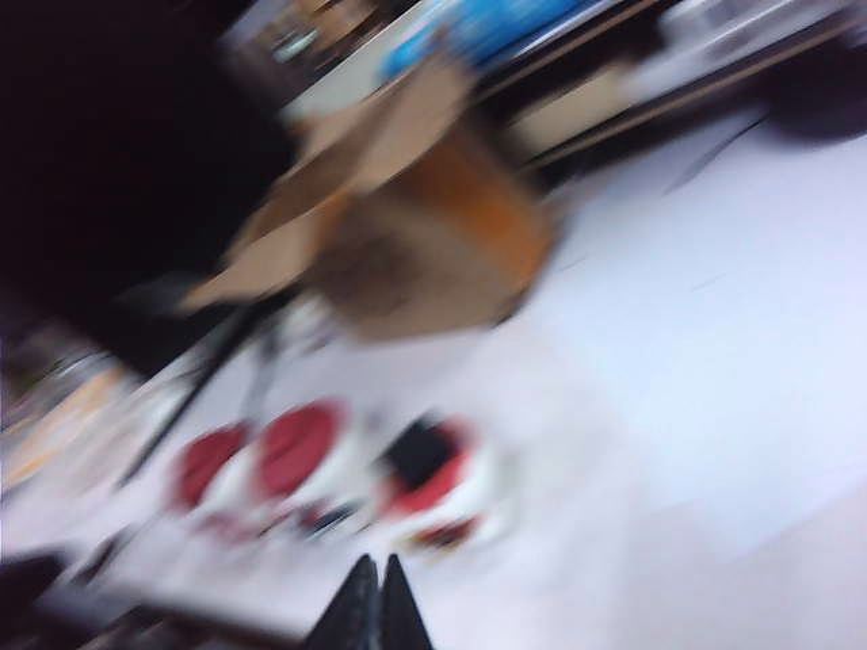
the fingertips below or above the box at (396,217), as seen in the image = below
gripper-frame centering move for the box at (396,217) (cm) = 2.4 left, then 5.7 down
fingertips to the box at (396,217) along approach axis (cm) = 28.4
